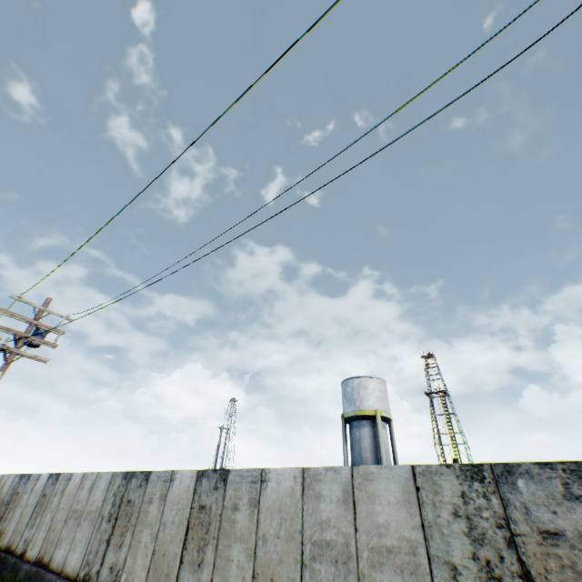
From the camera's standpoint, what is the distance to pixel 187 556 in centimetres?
717

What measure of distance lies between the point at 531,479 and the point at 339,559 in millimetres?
3511

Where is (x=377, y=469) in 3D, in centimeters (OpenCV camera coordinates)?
(168, 345, 561)

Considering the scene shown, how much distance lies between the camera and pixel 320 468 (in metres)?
6.29

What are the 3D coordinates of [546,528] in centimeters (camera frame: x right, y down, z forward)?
(352, 327, 400)

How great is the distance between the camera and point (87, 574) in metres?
8.96

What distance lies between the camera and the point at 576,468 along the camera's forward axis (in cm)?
411

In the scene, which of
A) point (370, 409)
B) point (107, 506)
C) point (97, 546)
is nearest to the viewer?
point (97, 546)

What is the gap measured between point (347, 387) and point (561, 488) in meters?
22.8

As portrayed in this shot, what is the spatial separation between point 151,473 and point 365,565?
7.52m

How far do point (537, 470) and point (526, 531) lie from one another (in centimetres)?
83

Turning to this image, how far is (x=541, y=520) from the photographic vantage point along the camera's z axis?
13.3 ft

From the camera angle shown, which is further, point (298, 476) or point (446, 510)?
point (298, 476)

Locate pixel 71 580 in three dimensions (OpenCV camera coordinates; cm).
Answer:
(-697, 920, 924)

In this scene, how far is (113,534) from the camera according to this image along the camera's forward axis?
9172mm

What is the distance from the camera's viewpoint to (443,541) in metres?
4.56

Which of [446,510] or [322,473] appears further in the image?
[322,473]

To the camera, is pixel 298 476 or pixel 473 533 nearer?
pixel 473 533

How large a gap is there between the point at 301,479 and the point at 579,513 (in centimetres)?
458

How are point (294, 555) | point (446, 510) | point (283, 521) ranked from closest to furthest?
point (446, 510) → point (294, 555) → point (283, 521)

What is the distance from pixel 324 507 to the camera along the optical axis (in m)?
5.85

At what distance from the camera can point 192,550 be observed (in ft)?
23.5

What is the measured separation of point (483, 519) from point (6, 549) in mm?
19209
